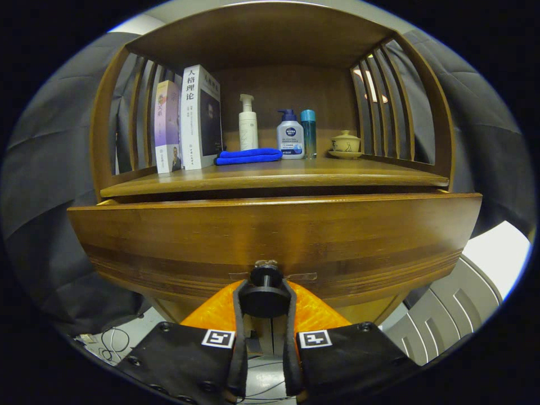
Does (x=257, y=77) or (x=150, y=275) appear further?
(x=257, y=77)

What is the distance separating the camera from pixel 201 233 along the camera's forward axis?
13.1 cm

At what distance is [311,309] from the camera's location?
86 millimetres

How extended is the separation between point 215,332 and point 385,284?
0.544ft

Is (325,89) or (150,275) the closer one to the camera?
(150,275)

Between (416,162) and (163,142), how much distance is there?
470 mm

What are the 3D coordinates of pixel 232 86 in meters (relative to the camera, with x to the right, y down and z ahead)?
(-0.112, -0.407, 0.448)

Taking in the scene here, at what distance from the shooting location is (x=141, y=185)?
0.660ft

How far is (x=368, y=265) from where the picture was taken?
0.437ft

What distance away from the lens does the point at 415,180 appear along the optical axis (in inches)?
6.96

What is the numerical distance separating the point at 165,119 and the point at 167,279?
0.326m

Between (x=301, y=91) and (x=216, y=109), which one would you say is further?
(x=301, y=91)

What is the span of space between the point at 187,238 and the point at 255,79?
559 millimetres

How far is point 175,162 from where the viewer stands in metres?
0.337

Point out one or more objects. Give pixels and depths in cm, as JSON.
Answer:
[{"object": "white pump bottle", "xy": [247, 124], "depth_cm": 38.9}, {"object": "countertop", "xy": [270, 177], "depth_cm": 18.2}, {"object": "folded blue cloth", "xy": [248, 156], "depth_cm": 36.3}, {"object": "saucer", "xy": [345, 155], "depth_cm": 40.0}, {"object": "blue-capped pump bottle", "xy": [290, 135], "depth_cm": 38.7}]

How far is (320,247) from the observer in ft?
0.421

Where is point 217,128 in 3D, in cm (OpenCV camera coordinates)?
(-12.8, -21.2, 41.1)

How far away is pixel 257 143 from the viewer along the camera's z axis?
0.414 meters
